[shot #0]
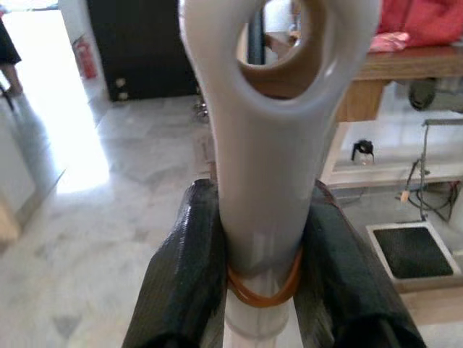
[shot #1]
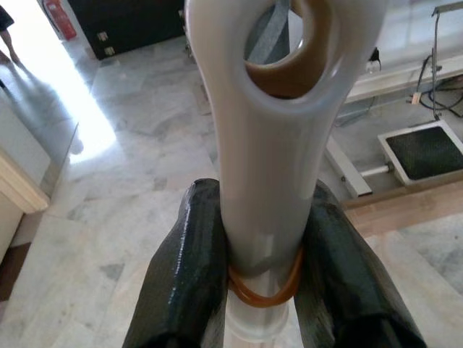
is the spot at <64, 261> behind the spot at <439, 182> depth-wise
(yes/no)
Yes
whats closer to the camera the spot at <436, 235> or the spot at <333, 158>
The spot at <436, 235>
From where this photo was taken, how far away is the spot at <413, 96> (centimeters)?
Around 106.5 cm
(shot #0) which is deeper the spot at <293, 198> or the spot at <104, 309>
The spot at <104, 309>
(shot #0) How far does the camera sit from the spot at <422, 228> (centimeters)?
Around 105.8 cm
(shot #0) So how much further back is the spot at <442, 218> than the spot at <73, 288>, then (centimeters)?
Around 25.3 cm
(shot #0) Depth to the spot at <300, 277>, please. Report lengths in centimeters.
Around 7.1 cm
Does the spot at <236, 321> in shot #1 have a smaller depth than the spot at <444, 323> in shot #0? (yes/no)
Yes
